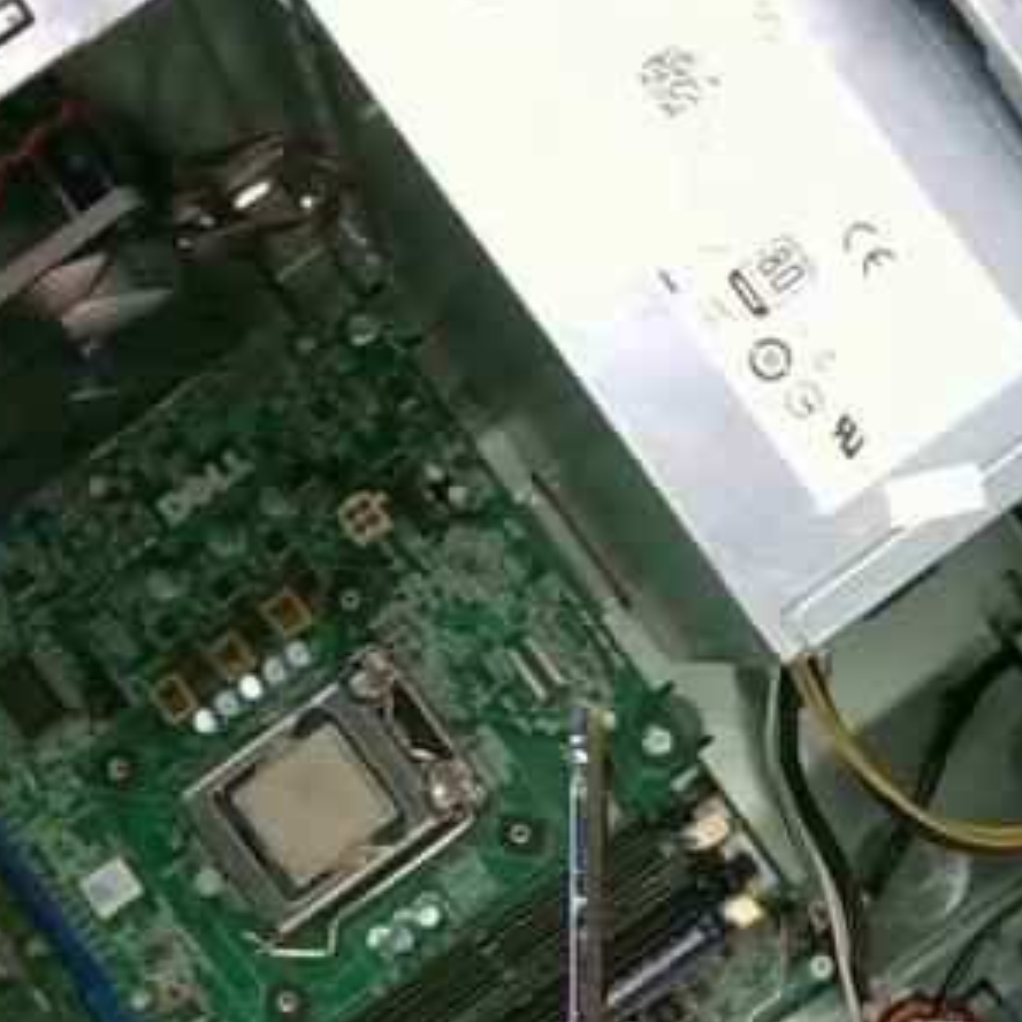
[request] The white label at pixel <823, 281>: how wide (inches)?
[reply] About 1.6 inches
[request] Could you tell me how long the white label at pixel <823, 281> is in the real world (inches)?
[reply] About 3.0 inches
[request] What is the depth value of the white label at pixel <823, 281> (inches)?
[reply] About 8.4 inches
